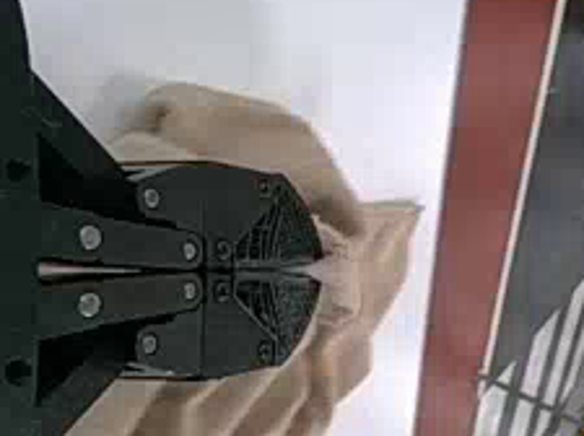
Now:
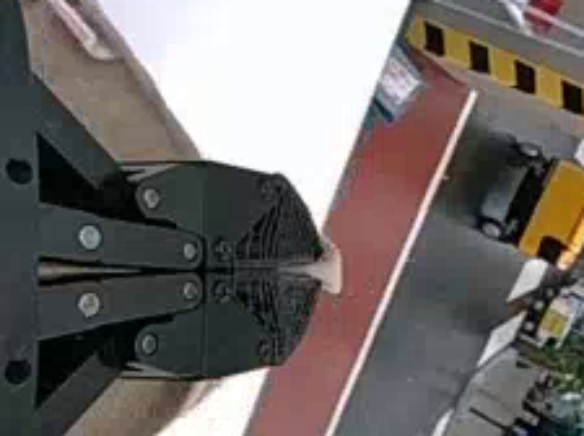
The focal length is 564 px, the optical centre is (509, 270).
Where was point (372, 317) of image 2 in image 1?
[523, 158]
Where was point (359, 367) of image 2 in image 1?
[520, 210]
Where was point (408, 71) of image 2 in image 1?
out of view
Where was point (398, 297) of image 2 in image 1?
[545, 133]
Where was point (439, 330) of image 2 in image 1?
out of view
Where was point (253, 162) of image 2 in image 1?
out of view
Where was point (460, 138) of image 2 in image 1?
out of view
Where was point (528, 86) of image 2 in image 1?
out of view
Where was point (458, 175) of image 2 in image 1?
out of view
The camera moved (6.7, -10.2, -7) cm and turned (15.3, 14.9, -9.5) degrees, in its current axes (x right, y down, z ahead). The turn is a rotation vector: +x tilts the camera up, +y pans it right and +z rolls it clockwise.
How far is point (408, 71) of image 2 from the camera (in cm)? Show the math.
In image 1: out of view, so can't triangulate
Estimated depth: about 198.0 cm
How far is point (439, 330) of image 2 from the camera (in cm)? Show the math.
In image 1: out of view, so can't triangulate
Estimated depth: about 465.4 cm
